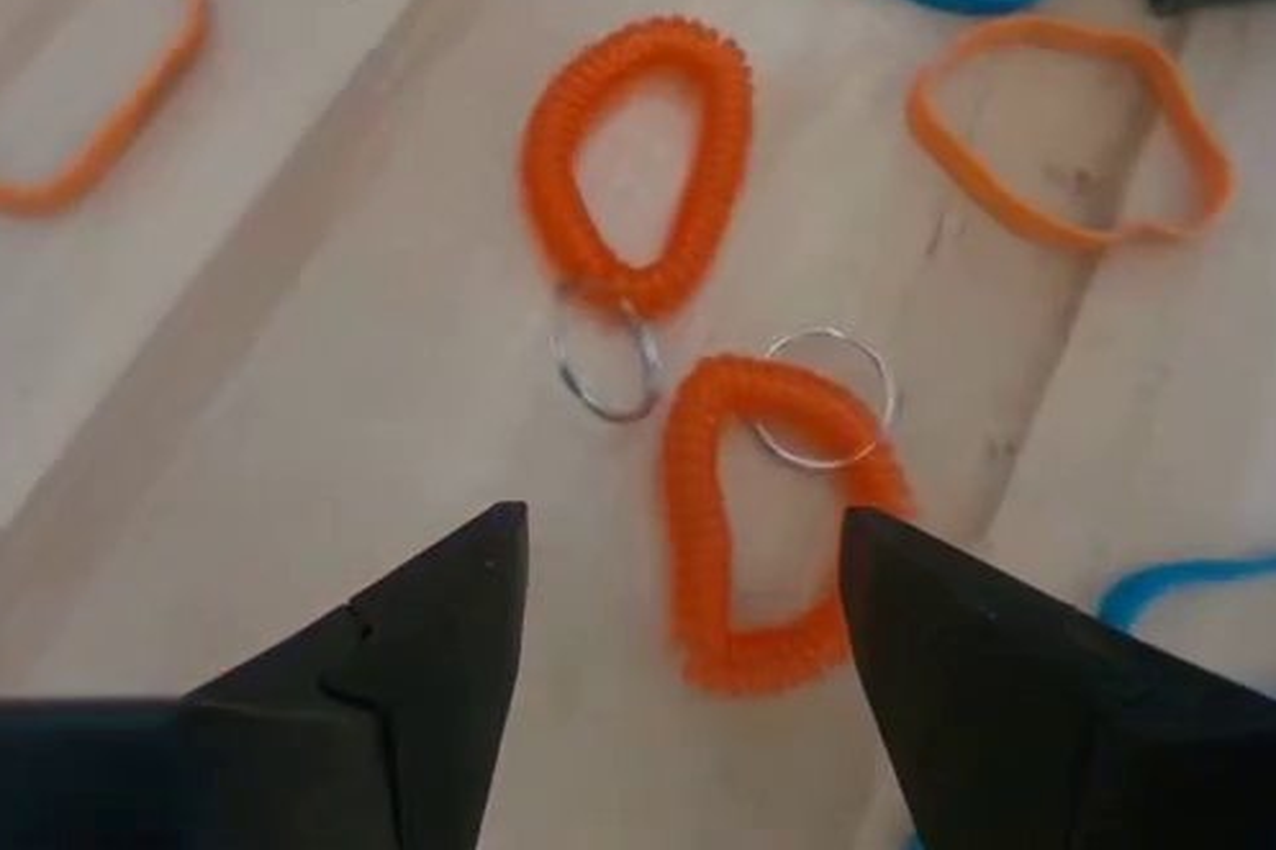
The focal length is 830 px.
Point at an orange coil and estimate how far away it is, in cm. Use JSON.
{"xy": [666, 42], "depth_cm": 15.6}
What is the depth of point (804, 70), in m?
0.161
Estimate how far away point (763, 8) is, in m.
0.163
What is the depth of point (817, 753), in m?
0.133
